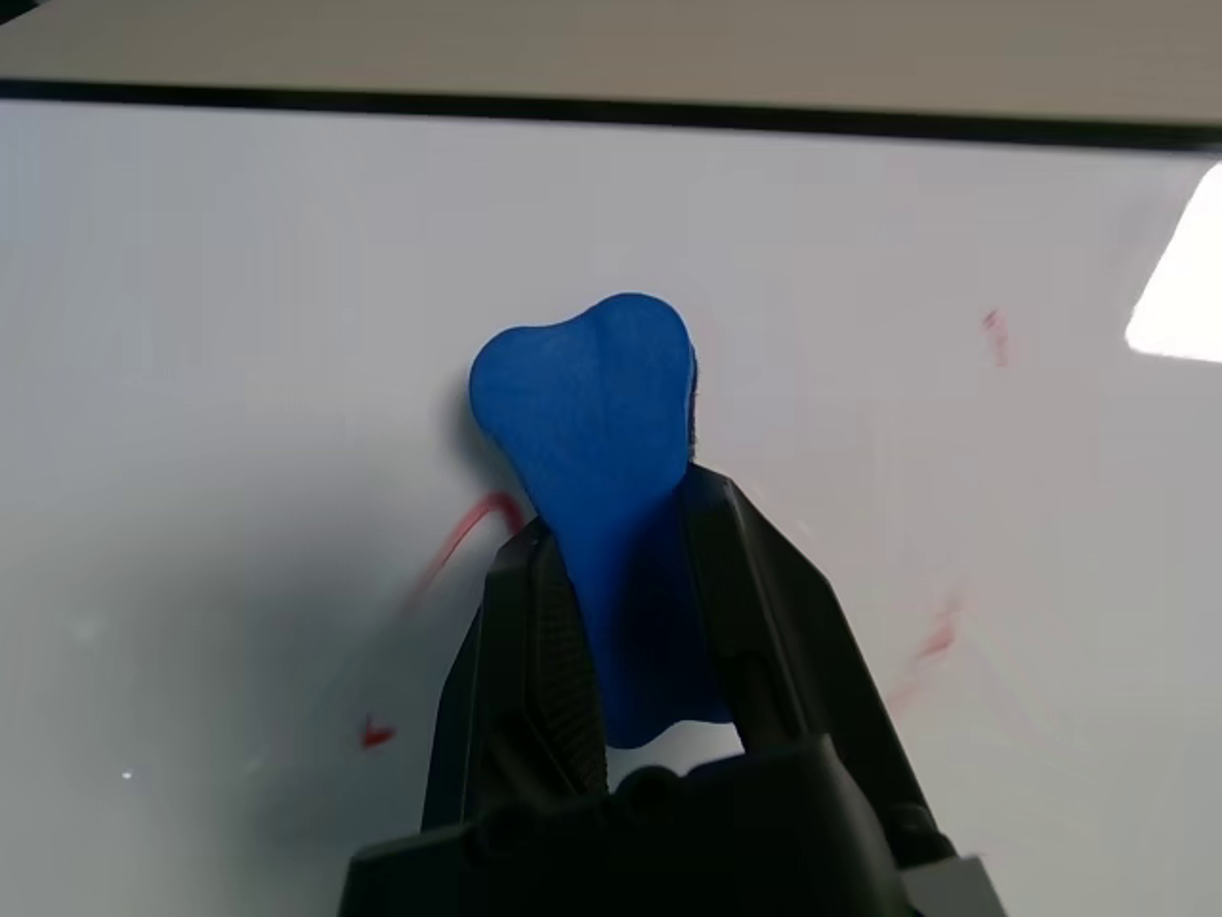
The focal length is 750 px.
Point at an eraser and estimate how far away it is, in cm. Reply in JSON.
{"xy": [594, 501], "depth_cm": 12.4}
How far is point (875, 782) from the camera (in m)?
0.074
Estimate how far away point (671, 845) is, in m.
0.063
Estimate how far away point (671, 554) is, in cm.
12.4
